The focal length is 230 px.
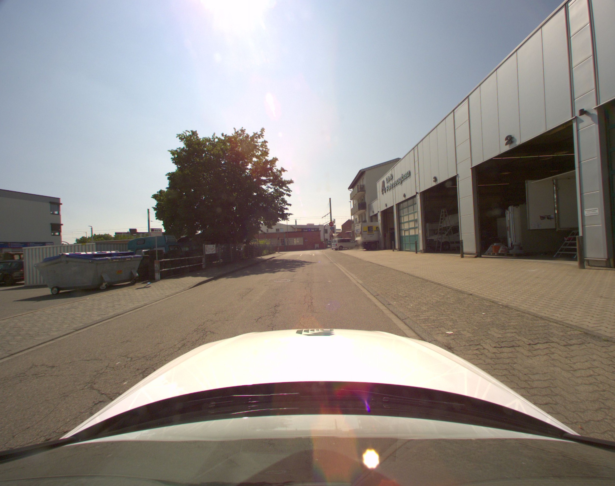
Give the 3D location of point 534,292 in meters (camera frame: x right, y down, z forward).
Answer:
(4.92, 1.12, 5.08)

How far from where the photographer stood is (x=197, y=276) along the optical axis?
1173 cm

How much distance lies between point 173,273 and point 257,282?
597 centimetres

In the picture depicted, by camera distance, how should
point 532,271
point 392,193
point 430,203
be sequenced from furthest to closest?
point 430,203 → point 392,193 → point 532,271

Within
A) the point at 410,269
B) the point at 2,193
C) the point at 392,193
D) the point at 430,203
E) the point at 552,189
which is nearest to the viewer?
the point at 410,269

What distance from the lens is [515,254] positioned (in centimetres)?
1157

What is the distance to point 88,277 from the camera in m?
8.41

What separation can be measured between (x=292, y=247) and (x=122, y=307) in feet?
186

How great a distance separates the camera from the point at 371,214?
33.2m

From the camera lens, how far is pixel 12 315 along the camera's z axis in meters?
5.51

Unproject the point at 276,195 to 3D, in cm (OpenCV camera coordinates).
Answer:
(-384, -497, 2493)

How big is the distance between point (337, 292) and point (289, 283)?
2.31 metres

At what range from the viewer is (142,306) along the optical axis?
6.49 meters

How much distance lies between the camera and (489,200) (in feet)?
97.2

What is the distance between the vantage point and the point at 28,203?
34772 millimetres

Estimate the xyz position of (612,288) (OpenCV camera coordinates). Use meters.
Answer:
(6.34, 0.98, 4.86)

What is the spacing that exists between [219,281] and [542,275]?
11483 millimetres

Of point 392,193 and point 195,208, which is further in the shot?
point 392,193

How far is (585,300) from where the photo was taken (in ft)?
14.1

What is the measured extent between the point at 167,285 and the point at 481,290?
1081 centimetres

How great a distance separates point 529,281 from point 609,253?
3.15 m

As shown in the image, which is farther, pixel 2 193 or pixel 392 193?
pixel 2 193

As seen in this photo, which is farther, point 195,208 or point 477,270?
point 195,208
